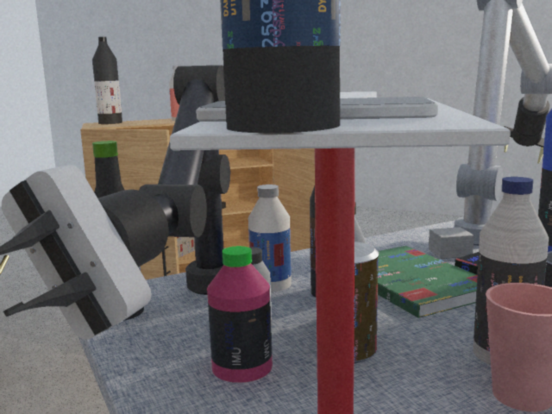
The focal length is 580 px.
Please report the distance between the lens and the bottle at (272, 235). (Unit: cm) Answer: 81.7 cm
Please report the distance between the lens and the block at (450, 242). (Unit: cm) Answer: 95.0 cm
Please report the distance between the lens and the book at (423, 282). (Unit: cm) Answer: 80.9 cm
